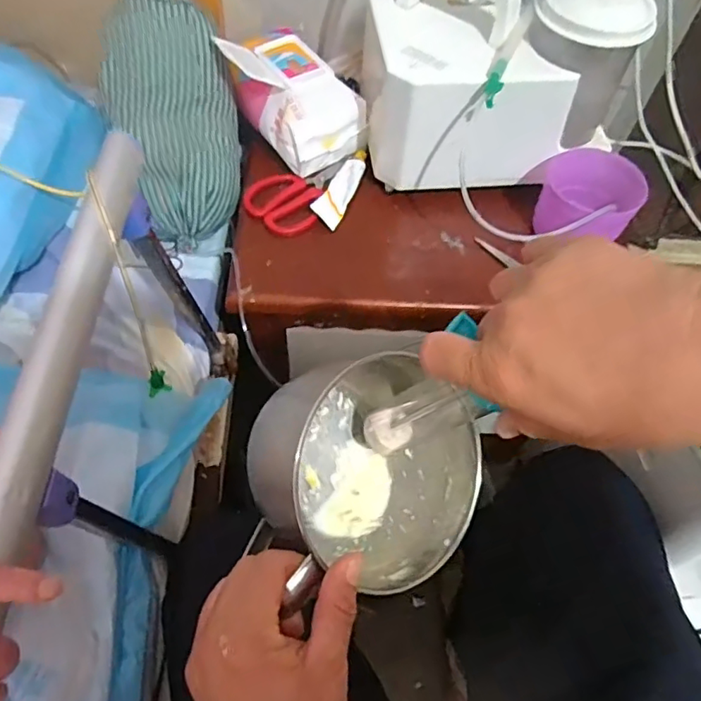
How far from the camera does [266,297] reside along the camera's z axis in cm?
61.6

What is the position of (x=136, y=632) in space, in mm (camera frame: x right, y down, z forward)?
(-183, 242, 480)

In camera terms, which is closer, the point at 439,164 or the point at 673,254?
the point at 439,164

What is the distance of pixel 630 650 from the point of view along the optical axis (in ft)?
1.55

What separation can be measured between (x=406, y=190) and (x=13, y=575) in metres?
0.54

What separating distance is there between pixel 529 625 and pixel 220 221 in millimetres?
560

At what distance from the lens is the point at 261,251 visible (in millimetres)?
633

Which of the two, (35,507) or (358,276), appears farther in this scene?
(358,276)

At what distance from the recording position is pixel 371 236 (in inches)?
26.45

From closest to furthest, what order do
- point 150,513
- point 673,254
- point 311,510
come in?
point 311,510 → point 150,513 → point 673,254

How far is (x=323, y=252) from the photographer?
654 mm

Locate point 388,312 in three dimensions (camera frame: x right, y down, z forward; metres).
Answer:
(0.042, -0.042, 0.618)

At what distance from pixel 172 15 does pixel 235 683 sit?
664 millimetres

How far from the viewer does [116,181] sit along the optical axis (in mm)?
454

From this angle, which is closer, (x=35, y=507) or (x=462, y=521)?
(x=35, y=507)

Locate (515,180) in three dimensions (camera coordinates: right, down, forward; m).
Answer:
(0.198, -0.204, 0.673)

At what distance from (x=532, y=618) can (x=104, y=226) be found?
0.50 meters

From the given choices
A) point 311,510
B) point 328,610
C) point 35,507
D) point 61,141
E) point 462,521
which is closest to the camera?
point 328,610

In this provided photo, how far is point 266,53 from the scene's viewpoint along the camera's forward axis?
0.68 m

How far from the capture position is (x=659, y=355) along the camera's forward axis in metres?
0.20

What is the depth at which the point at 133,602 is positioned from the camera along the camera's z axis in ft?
1.58

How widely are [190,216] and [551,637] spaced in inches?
22.99

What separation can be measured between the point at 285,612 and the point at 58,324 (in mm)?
234
